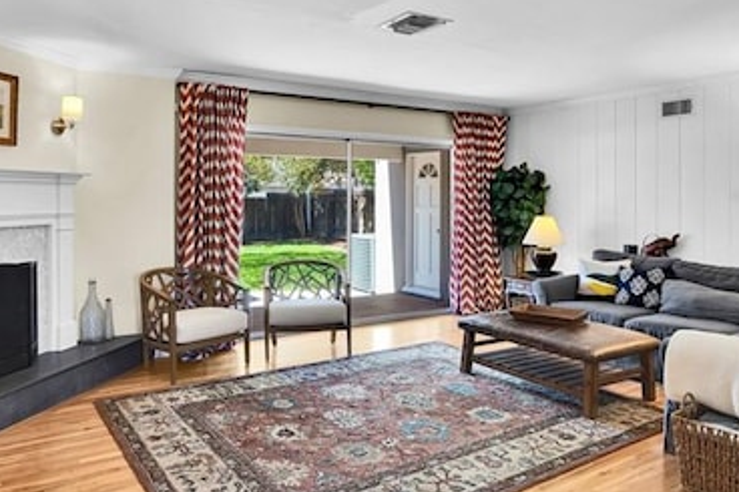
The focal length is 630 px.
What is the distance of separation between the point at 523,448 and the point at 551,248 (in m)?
3.81

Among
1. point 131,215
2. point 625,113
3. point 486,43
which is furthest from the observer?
point 625,113

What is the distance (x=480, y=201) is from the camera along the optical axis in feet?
23.2

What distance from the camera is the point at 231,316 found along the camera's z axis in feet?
15.7

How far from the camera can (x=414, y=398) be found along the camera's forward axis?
4182mm

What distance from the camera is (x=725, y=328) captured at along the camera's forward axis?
14.8ft

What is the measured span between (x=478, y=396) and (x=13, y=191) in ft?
11.0

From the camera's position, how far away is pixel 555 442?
345 centimetres

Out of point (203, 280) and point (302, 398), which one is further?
point (203, 280)

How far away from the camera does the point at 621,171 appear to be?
6128 millimetres

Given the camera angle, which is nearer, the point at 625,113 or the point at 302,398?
the point at 302,398

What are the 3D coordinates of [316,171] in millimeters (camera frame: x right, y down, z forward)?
(-538, -769, 6355)

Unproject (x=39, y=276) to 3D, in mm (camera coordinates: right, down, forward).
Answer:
(-2322, 199, 4501)

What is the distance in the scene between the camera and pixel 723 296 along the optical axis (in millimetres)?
4750

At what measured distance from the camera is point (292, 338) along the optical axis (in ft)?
19.5

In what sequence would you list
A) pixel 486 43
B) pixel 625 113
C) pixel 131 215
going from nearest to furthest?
pixel 486 43, pixel 131 215, pixel 625 113

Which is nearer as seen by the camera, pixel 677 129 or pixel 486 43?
pixel 486 43

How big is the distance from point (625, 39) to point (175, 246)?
3.80m

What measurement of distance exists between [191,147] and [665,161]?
426 cm

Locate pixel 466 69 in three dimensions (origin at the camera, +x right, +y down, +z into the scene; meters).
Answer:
(0.80, -1.46, 5.02)

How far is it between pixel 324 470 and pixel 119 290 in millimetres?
2685

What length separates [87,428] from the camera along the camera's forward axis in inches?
147

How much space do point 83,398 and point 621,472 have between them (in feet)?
10.8
